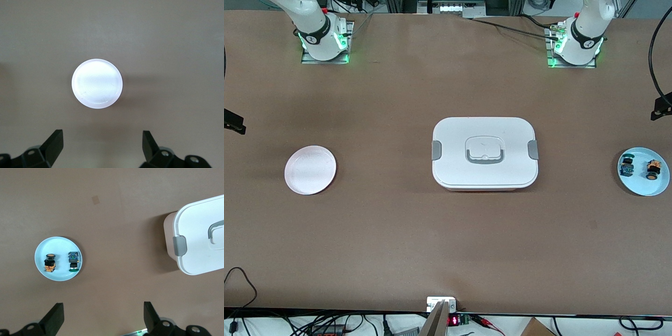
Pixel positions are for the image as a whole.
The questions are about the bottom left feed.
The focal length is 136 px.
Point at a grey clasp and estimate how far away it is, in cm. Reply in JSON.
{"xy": [180, 246], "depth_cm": 43.6}
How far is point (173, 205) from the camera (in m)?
0.548
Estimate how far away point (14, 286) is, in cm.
57.3
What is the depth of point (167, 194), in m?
0.536
